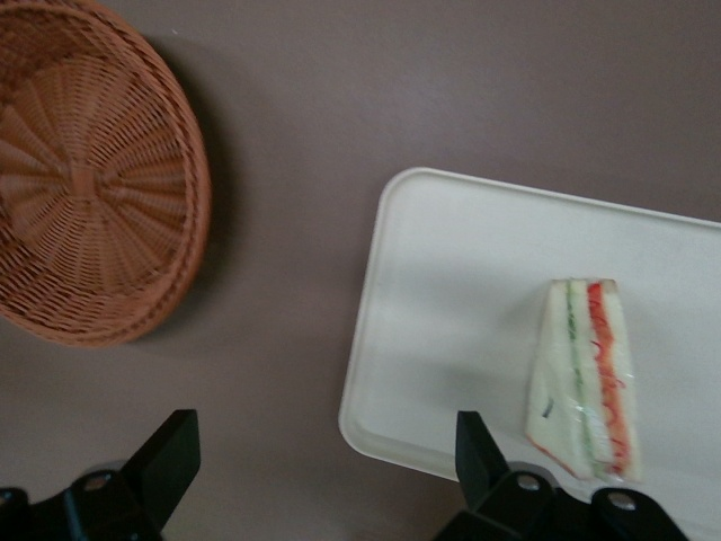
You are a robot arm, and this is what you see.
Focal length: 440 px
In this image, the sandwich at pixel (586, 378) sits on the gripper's right.
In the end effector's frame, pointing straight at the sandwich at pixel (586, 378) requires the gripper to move down.
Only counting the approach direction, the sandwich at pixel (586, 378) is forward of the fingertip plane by 5.4 inches.
